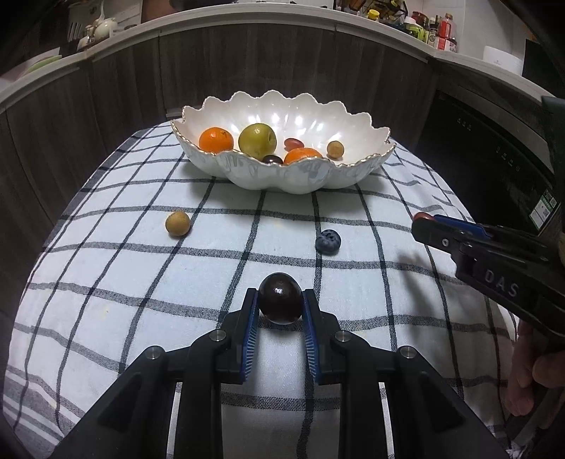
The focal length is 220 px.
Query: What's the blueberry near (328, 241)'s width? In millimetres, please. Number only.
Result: 22
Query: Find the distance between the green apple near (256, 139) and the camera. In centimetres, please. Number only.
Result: 24
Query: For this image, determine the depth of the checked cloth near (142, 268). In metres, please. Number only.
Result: 0.16
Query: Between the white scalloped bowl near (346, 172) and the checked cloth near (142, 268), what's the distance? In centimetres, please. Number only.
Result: 20
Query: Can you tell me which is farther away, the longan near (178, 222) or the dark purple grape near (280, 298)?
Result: longan
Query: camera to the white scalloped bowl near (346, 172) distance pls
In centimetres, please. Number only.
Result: 18
